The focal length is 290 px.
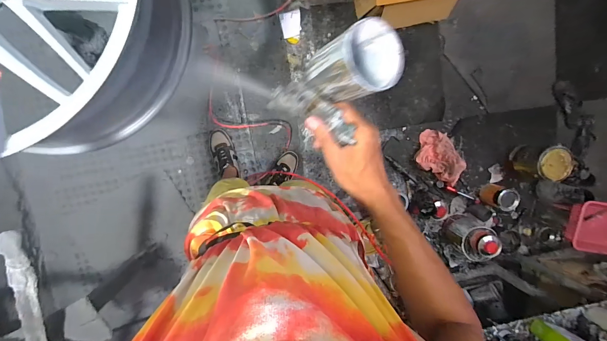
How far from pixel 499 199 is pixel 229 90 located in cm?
140.9

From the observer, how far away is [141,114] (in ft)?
1.85

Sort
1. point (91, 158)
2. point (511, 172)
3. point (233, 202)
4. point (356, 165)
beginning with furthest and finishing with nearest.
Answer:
point (511, 172) → point (91, 158) → point (233, 202) → point (356, 165)

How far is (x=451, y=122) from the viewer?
1488 millimetres

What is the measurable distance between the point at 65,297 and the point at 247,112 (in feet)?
3.98

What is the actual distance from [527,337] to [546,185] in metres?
0.84

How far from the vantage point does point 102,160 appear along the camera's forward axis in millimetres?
1297

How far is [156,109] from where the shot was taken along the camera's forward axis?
0.59 m

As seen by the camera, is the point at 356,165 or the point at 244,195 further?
the point at 244,195

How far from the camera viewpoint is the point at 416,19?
134.8 centimetres

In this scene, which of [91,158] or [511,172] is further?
[511,172]

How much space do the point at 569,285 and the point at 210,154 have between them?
1639 mm

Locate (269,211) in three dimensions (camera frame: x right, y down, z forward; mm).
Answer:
(-69, 84, 598)

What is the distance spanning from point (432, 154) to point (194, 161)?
3.807ft

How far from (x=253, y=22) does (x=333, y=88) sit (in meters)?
1.14

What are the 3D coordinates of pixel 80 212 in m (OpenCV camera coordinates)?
(-1.039, 0.194, 1.358)

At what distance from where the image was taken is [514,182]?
1.47m

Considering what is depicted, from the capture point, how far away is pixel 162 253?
4.558 ft

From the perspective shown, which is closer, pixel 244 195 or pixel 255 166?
pixel 244 195

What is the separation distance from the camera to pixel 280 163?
4.547 feet

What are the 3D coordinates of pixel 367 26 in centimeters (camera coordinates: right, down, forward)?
(7.5, -16.8, 34.0)

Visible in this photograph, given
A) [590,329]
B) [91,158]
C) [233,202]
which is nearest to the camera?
[233,202]

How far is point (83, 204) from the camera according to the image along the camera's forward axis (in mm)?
1356
